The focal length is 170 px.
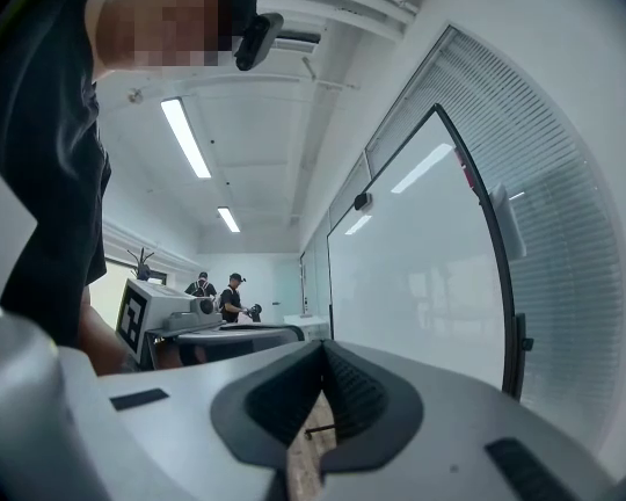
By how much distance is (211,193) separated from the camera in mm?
3743

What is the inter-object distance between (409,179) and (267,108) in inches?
100.44

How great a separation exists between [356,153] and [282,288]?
185.73 inches

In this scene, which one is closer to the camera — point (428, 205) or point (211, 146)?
point (428, 205)

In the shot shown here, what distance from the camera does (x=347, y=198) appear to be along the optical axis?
192.1 cm

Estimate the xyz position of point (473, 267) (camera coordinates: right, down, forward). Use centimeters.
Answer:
(36.4, 3.7, 31.0)

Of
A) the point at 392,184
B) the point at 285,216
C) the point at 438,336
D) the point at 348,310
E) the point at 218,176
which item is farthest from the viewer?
the point at 285,216

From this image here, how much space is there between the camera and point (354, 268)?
0.996m

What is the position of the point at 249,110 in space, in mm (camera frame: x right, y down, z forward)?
(-921, -2003, 2075)

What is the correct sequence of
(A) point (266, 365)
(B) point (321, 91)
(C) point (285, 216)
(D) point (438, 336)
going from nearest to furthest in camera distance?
(A) point (266, 365) < (D) point (438, 336) < (B) point (321, 91) < (C) point (285, 216)

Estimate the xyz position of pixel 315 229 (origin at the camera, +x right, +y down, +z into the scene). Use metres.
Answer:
(0.058, -0.438, 3.544)

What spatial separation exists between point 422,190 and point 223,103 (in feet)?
9.235

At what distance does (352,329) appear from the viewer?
99.7 centimetres

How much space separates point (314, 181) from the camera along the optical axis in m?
3.438

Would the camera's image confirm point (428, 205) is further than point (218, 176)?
No

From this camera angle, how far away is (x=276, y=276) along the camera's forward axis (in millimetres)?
5559

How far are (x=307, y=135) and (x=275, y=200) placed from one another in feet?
7.258

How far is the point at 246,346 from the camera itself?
0.130 metres

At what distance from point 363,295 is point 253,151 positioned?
123.71 inches

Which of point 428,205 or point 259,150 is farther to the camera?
point 259,150

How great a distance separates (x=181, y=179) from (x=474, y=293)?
4533 millimetres

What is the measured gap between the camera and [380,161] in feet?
4.015

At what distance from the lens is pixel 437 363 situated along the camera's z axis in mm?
379
